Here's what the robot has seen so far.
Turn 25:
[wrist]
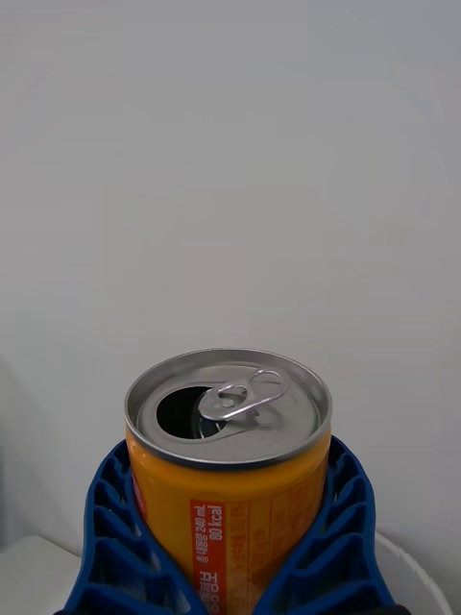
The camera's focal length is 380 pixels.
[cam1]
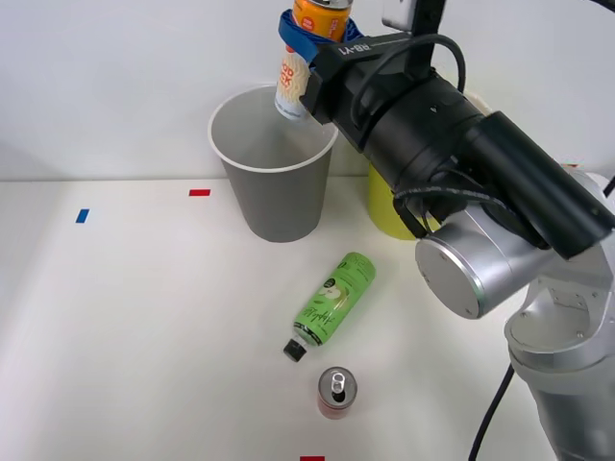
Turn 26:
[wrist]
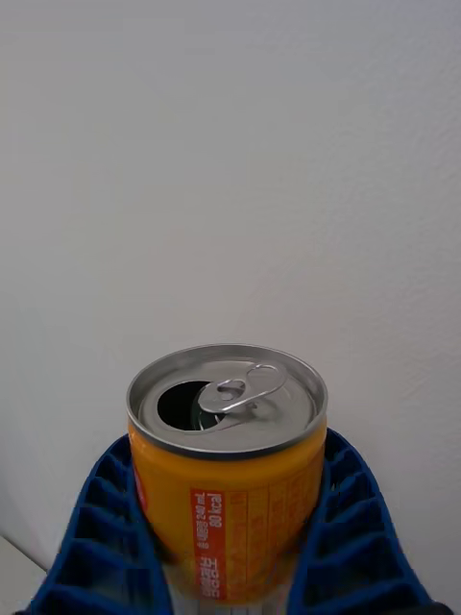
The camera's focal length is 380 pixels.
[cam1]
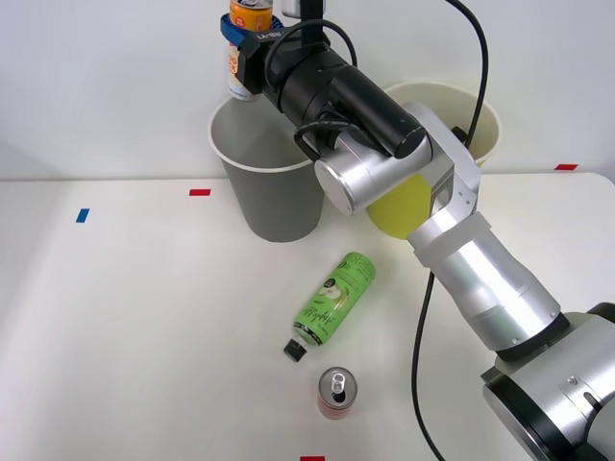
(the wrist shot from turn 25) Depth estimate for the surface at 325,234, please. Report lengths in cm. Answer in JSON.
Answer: {"answer_cm": 26.9}
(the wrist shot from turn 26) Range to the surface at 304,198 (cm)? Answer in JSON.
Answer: {"answer_cm": 17.0}
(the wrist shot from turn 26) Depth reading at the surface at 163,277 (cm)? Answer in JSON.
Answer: {"answer_cm": 22.8}
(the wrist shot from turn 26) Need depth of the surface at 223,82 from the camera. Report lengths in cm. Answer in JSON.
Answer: {"answer_cm": 17.1}
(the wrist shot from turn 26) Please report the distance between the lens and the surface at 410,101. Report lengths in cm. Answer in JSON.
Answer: {"answer_cm": 13.7}
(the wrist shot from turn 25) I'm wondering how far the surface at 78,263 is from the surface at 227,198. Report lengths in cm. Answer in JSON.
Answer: {"answer_cm": 20.0}
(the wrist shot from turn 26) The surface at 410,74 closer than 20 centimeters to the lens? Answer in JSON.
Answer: {"answer": true}
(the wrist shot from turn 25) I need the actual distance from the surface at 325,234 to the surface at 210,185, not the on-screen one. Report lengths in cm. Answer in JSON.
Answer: {"answer_cm": 10.1}
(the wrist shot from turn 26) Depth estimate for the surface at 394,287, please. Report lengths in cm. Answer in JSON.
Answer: {"answer_cm": 16.3}
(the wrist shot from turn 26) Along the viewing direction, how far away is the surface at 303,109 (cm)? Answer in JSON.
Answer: {"answer_cm": 15.8}
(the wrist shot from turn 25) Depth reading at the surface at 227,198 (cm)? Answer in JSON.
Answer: {"answer_cm": 29.8}
